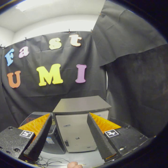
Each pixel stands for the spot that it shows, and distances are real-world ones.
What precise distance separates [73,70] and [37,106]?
0.872m

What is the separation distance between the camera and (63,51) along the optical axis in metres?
1.006

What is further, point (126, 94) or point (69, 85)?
point (69, 85)

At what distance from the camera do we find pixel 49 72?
3.186 feet

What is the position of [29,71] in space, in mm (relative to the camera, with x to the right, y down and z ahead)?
(-825, -222, 920)

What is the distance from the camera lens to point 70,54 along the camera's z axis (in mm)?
1011

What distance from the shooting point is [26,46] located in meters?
0.859

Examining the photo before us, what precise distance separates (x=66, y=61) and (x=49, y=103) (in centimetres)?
76.6

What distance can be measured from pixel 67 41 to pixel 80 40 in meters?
0.225

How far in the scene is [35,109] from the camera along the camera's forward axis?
980 millimetres

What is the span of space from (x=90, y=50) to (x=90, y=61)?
0.677 feet

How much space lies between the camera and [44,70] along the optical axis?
95.4 centimetres

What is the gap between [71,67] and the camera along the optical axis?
40.75 inches

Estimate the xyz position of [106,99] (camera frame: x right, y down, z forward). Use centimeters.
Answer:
(34.8, 26.7, 108.1)

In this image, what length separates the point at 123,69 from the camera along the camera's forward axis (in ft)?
2.275

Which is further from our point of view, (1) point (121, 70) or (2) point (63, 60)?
(2) point (63, 60)

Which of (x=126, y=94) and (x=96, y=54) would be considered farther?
(x=96, y=54)
